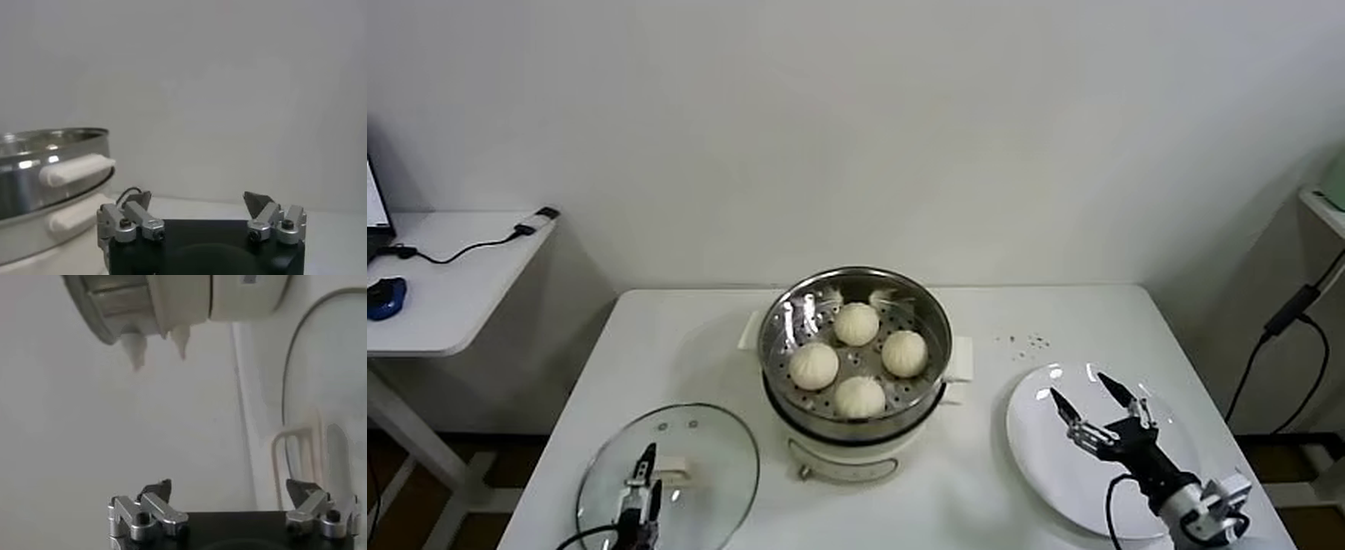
[request] How far is the handle at (299, 451) from me, looking through this camera? [cm]
[reply] 34.4 centimeters
[request] Camera distance of point (209, 361)? [cm]
[reply] 67.1 centimeters
[request] What is the distance between the camera and point (62, 473)? [cm]
[reply] 69.4 centimeters
[request] Give me the range from the camera to point (284, 445). [cm]
[reply] 40.9 centimeters
[request] Point (320, 460) vs point (352, 397): is the first one nearer the camera?
[reply] No
[request] How much distance separates the camera from point (220, 443)? [cm]
[reply] 68.9 centimeters
[request] dist point (251, 439) to the handle at (299, 451)? [cm]
[reply] 29.4 centimeters
